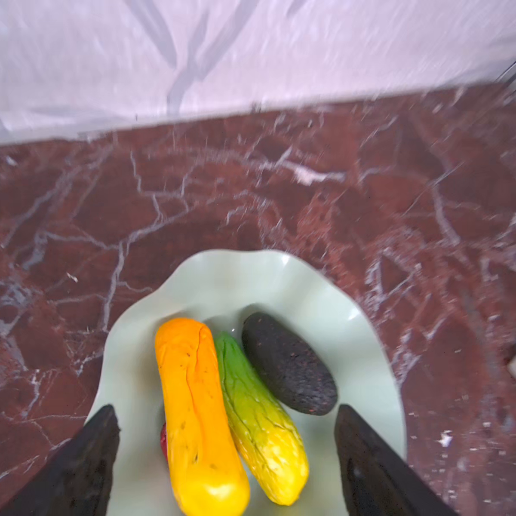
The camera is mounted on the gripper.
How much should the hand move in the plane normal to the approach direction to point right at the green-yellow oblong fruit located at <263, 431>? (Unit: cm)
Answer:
right 2.9 centimetres; down 11.6 centimetres
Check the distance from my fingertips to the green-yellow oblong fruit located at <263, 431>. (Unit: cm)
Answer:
about 14.2 centimetres
